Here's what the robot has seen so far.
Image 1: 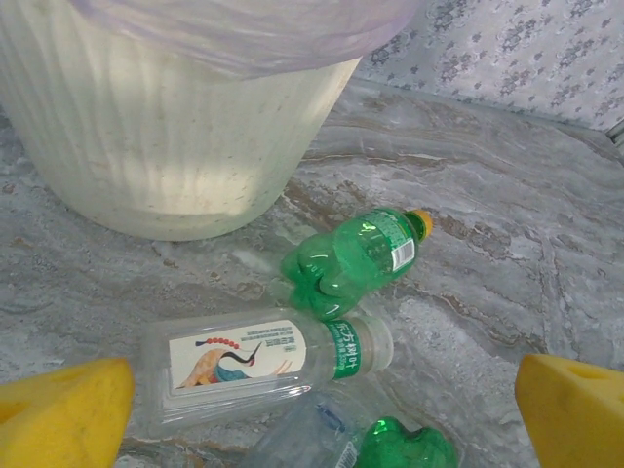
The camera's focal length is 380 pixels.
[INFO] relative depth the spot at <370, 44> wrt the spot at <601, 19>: -0.341 m.
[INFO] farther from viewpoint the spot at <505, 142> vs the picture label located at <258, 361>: The spot at <505, 142>.
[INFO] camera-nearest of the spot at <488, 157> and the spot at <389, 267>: The spot at <389, 267>.
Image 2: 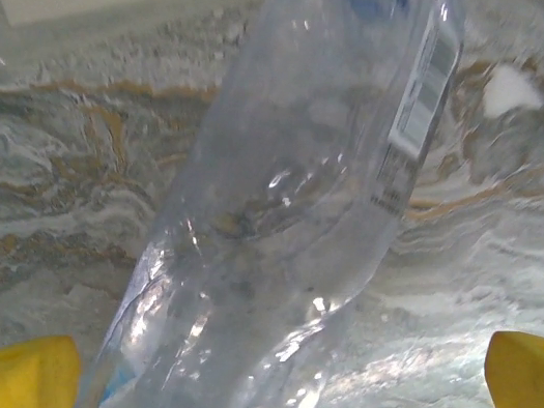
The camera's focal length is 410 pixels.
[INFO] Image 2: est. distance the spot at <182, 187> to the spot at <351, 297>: 0.066 m.
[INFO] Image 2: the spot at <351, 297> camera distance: 0.135 m.
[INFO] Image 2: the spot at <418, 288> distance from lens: 0.138 m.
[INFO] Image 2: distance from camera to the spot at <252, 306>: 0.129 m.
